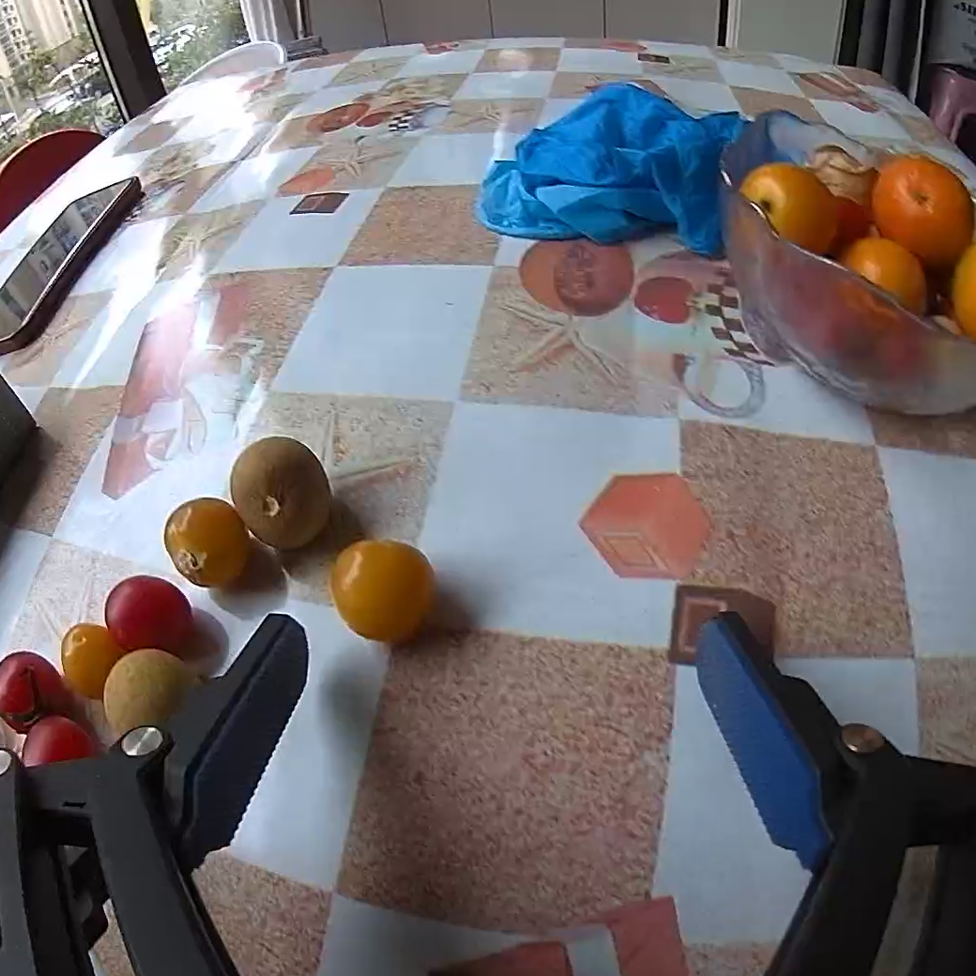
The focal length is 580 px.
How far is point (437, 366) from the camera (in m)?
0.18
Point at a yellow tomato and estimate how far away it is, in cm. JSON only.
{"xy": [381, 589], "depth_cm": 11.5}
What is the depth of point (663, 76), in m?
0.34
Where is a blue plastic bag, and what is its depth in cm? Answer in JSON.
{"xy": [609, 167], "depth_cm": 19.6}
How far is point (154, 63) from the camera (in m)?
0.91
